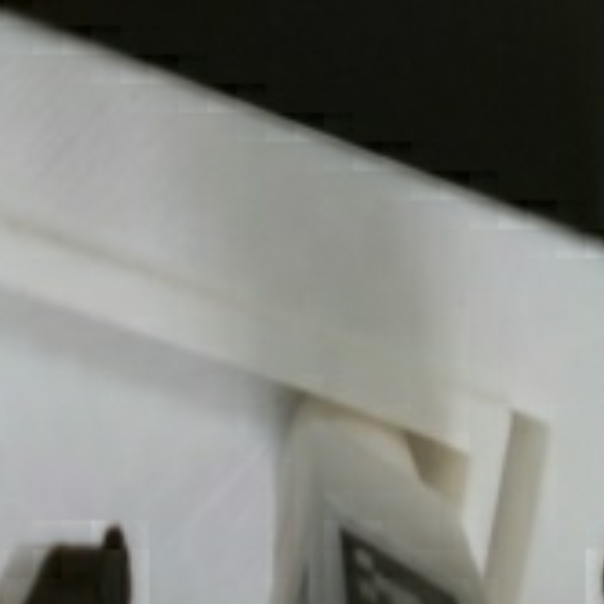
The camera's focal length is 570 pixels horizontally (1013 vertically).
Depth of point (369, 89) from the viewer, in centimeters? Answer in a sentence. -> The depth is 13 cm.
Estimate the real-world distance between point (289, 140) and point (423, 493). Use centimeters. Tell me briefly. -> Estimated: 4 cm.
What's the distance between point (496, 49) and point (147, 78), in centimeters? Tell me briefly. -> 8 cm or so.
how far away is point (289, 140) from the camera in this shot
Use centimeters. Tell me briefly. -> Approximately 10 cm.
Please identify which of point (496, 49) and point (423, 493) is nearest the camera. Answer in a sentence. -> It looks like point (423, 493) is nearer.
